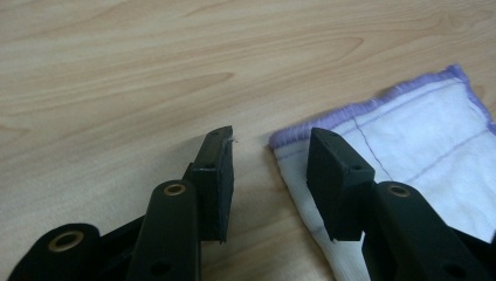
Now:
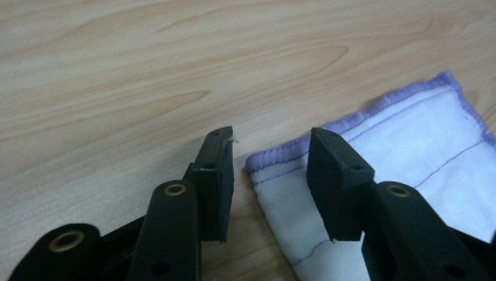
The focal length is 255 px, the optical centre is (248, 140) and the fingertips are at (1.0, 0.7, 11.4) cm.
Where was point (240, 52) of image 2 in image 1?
[261, 38]
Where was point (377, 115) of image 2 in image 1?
[389, 102]
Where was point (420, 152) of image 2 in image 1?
[430, 138]
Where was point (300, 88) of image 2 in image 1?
[318, 74]
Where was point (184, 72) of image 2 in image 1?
[210, 54]
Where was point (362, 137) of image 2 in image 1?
[377, 121]
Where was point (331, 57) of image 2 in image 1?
[347, 48]
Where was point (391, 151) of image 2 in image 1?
[403, 135]
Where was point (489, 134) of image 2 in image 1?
[493, 124]
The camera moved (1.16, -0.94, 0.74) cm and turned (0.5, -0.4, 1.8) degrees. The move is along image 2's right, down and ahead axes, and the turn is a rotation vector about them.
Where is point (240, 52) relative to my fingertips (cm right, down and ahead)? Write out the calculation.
Match in image 1: (261, 38)
Lens distortion: small
With the camera's turn undone = (261, 38) rotated by (-0.5, 0.4, -1.8) degrees = (260, 40)
Disparity in x = 260 − 240 = 20 px
Pixels from centre = 260 − 248 = 12 px
Depth = (focal length × move right − pixels from centre × move ahead) / disparity = (255 × 1.16 − 12 × 0.74) / 20 = (295.8 − 8.88) / 20 = 286.92 / 20 = 14.3 cm
Right of the camera = (x − centre x) × depth / focal length = (240 − 248) × 14.3 / 255 = -0.4 cm
Down from the camera = (y − centre y) × depth / focal length = (52 − 140) × 14.3 / 255 = -4.9 cm
From the fingertips = (right, down, depth) − fingertips = (-0.4, -4.9, 14.3) − (1.0, 0.7, 11.4) = (-1.4, -5.6, 2.9) cm
Would closing now pinch that exact spot? no
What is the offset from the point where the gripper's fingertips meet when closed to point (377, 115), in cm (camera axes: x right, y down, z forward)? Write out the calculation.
Match in image 1: (389, 102)
Lens distortion: small
With the camera's turn undone = (389, 102) rotated by (-0.5, 0.4, -1.8) degrees = (390, 100)
Disparity in y = 100 − 115 = -15 px
Pixels from centre = 100 − 140 = -40 px
Depth = (focal length × move down − pixels from centre × move ahead) / disparity = (255 × (-0.94) − (-40) × 0.74) / (-15) = (-239.7 − (-29.6)) / (-15) = -210.1 / (-15) = 14.0 cm
Right of the camera = (x − centre x) × depth / focal length = (377 − 248) × 14.0 / 255 = 7.1 cm
Down from the camera = (y − centre y) × depth / focal length = (115 − 140) × 14.0 / 255 = -1.4 cm
From the fingertips = (right, down, depth) − fingertips = (7.1, -1.4, 14.0) − (1.0, 0.7, 11.4) = (6.1, -2.1, 2.6) cm
Would closing now pinch that exact spot? no
